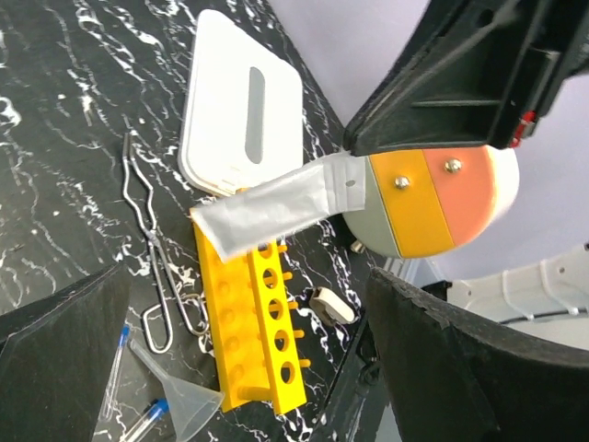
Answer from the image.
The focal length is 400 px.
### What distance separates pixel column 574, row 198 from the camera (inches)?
The camera is 30.2 inches from pixel column 574, row 198.

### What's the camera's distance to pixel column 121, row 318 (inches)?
5.4 inches.

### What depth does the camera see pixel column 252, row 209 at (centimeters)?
I'd say 20.8 centimeters.

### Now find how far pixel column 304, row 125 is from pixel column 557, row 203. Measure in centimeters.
They're about 49.1 centimeters apart.

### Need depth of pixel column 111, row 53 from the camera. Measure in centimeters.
Pixel column 111, row 53 sits about 44.3 centimeters away.

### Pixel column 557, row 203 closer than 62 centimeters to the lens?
no

